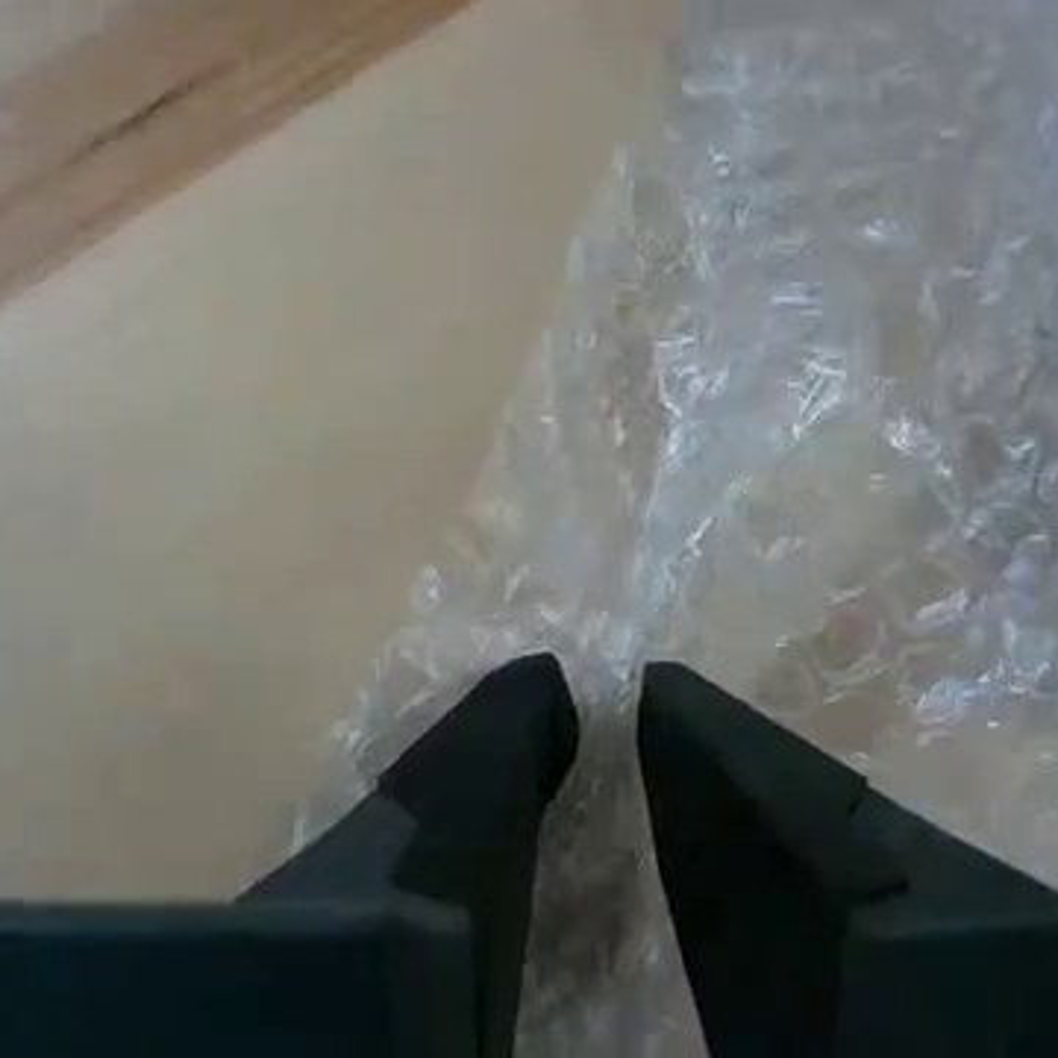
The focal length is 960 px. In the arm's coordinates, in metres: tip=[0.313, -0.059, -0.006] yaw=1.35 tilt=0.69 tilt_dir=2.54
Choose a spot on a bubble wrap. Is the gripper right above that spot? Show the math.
Bubble wrap: at (618, 601)
Going straight down, the gripper lands at: (589, 704)
Error right in the image ≈ 0.002 m
Error up in the image ≈ 0.011 m
Image right, in the arm's axes = (cos(yaw), sin(yaw)) = (cos(1.35), sin(1.35)) = (0.219, 0.976)
Image up, in the arm's axes = (-sin(yaw), cos(yaw)) = (-0.976, 0.219)
Move = error right × image right + error up × image up = 0.002 × (0.219, 0.976) + 0.011 × (-0.976, 0.219) = (-0.010, 0.004) m
New position = tip + move = (0.313, -0.059) + (-0.010, 0.004) = (0.303, -0.055) m
Distance to move = √((-0.010)² + 0.004²) = 0.011 m
Lined up (within 0.02 m)? 0.011 < 0.02, so yes
